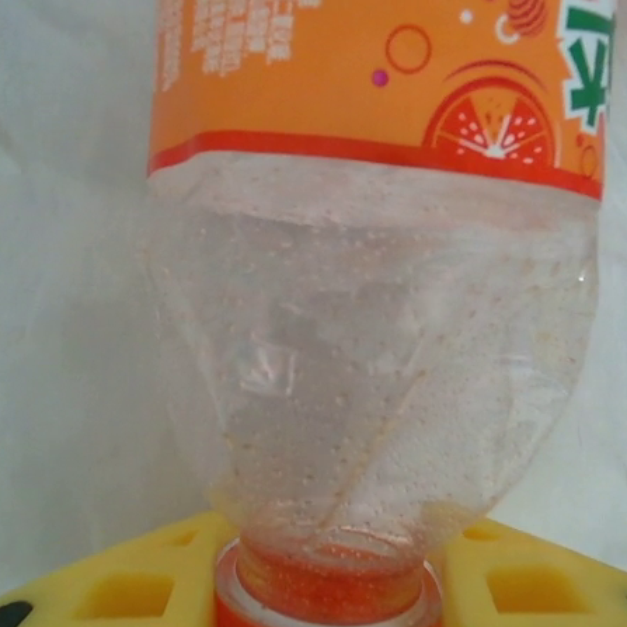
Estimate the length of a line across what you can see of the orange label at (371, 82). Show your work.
Physical size ≈ 5.7 cm
Opposite edges: (157, 70), (608, 96)
Size in the image = sqrt((608 - 157)^2 + (96 - 70)^2) = 452 px
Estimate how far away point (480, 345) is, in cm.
6.6
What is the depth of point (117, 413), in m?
0.10
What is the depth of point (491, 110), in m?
0.06
